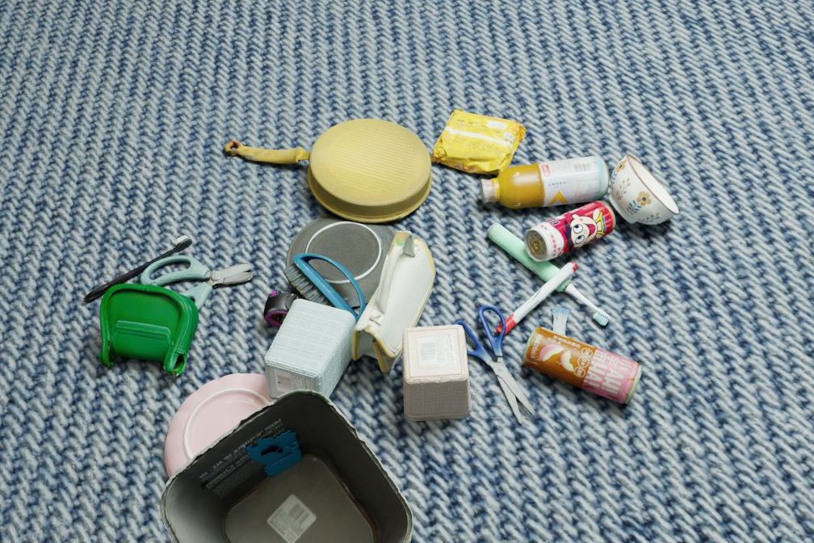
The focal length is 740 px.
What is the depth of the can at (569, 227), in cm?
107.0
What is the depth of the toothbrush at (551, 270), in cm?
106.9
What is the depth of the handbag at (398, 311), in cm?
97.6
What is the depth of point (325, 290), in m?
1.011
